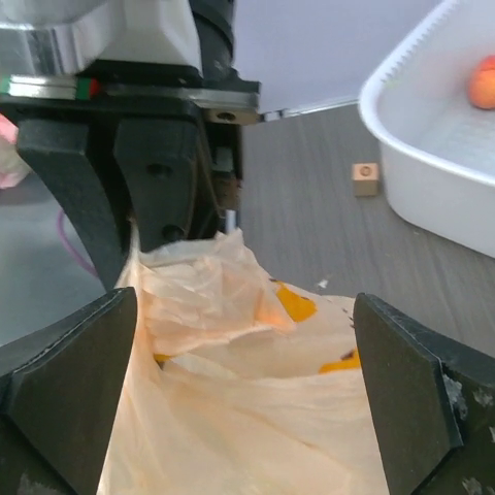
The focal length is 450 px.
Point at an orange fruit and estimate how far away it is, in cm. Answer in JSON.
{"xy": [494, 81], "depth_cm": 57.8}
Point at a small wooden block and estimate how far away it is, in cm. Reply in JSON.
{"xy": [365, 177], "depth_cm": 55.9}
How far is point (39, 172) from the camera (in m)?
0.137
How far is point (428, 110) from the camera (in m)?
0.596
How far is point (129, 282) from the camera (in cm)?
16.6
